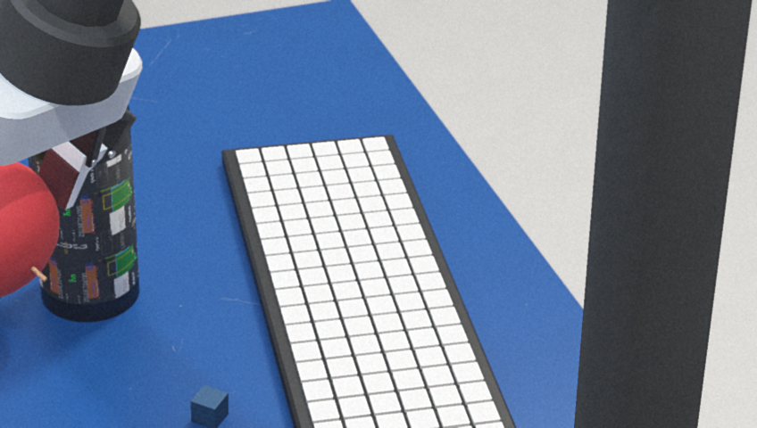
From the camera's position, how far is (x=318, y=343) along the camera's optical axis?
3.705ft

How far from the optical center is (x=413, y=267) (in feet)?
3.916

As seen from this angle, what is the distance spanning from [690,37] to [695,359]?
0.128 meters

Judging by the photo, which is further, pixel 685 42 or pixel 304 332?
pixel 304 332

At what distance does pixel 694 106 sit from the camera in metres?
0.548

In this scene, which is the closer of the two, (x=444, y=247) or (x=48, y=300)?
(x=48, y=300)

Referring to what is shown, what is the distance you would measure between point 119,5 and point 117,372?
0.324 metres

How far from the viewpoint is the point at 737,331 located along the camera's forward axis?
2483 millimetres

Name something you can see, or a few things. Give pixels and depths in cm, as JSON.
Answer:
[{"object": "cube", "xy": [209, 407], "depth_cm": 107.2}]

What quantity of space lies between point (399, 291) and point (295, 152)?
181 millimetres

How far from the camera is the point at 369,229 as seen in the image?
1.233 meters

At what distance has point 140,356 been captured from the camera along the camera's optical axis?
44.69 inches

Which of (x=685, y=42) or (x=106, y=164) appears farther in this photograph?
(x=106, y=164)

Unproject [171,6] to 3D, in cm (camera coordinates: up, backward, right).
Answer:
(37.4, -320.2, -37.2)

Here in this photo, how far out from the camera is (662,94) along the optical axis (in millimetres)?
547

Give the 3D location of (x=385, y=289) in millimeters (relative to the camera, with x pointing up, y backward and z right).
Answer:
(-50, -1173, 4)

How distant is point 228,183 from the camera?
1.293m

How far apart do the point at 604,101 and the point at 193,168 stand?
0.775m
